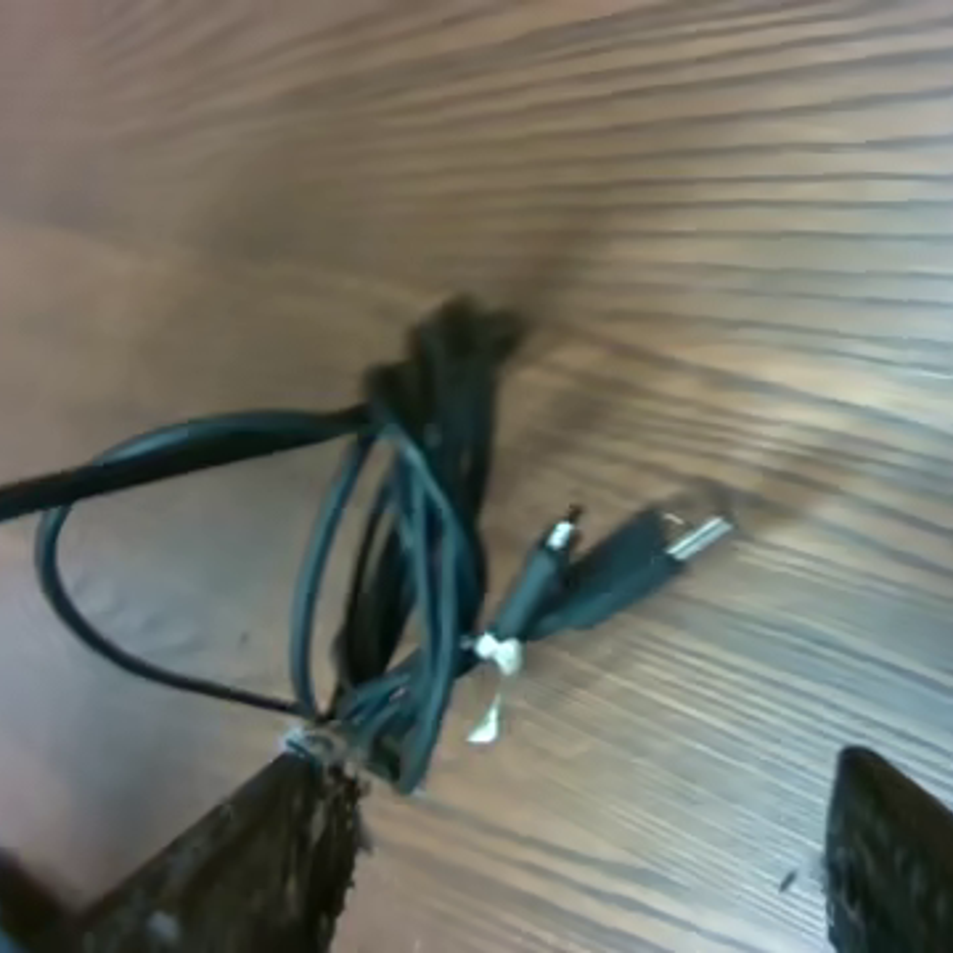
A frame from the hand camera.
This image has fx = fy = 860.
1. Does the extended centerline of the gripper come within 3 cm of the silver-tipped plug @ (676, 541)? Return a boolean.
false
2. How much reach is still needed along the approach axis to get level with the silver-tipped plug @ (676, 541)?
Close to 145 mm.
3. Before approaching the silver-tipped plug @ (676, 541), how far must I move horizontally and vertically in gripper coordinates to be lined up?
You'd move 20 mm right and 49 mm down.
